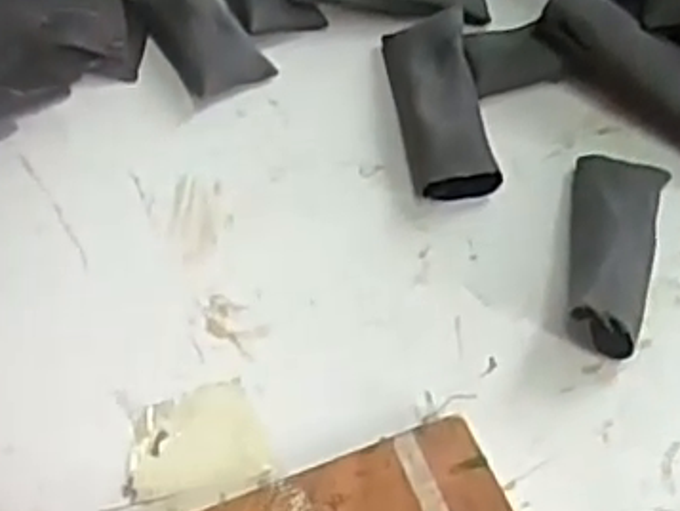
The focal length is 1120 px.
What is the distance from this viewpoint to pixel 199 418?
444 mm

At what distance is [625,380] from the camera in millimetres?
461

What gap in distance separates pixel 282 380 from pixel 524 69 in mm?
208

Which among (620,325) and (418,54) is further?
(418,54)

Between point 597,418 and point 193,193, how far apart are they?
202mm

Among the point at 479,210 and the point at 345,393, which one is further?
the point at 479,210

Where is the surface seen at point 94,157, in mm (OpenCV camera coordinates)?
(-112, -45, 514)

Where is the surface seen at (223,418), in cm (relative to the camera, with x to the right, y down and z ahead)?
(-4.6, 6.4, 44.6)

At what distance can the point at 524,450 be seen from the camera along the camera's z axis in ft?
1.451

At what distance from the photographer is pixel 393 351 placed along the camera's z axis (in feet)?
1.527

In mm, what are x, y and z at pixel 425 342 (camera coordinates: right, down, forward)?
(36, 36, 468)

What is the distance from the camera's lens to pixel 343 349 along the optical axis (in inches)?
18.34

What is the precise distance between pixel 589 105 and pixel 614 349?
0.144 meters

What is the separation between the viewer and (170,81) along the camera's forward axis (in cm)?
54.8

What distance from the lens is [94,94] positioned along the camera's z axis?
1.752ft

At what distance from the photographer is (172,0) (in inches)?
21.68

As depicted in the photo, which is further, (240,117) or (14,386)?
(240,117)

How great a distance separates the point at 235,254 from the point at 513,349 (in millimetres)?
127

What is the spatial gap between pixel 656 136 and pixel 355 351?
19.1 centimetres

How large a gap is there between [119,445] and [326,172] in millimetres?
159

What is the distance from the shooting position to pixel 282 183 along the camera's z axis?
1.684 ft
